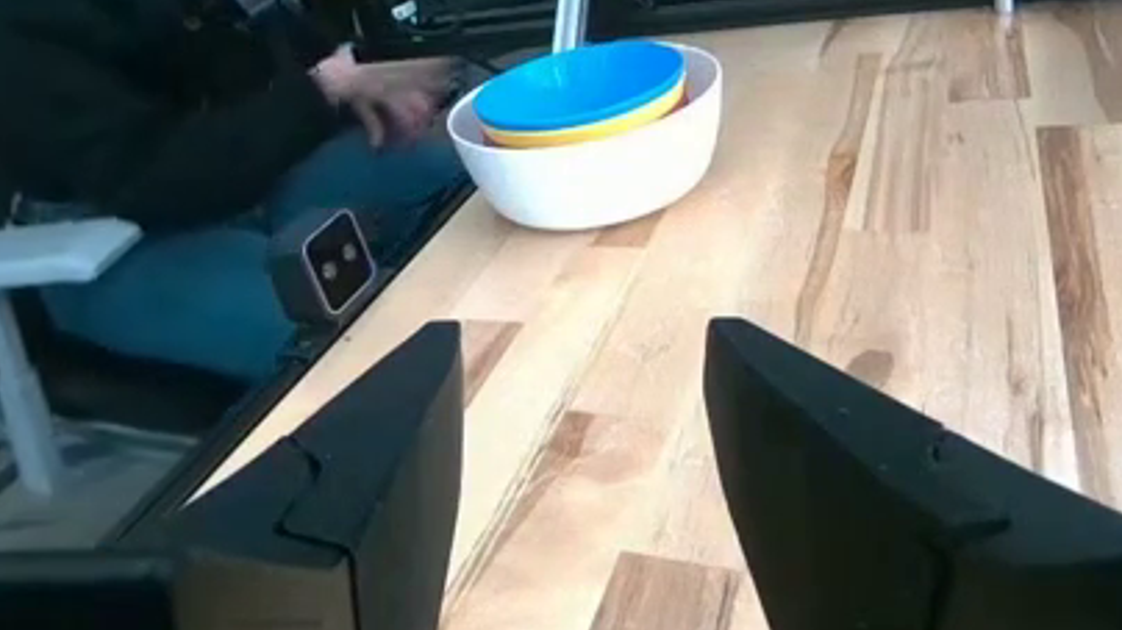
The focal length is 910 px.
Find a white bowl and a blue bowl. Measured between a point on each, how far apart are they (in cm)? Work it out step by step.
White bowl: at (590, 184), depth: about 48.3 cm
Blue bowl: at (590, 84), depth: about 55.9 cm
Difference across the image: about 6.3 cm
Depth difference = 55.9 - 48.3 = 7.6 cm
Total distance = sqrt(difference across the image^2 + depth difference^2) = sqrt(6.3^2 + 7.6^2) = 9.9 cm
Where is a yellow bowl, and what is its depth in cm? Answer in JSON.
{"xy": [515, 140], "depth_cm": 48.3}
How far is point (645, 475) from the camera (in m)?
0.326
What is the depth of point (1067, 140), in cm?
46.7
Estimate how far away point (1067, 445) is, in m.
0.293
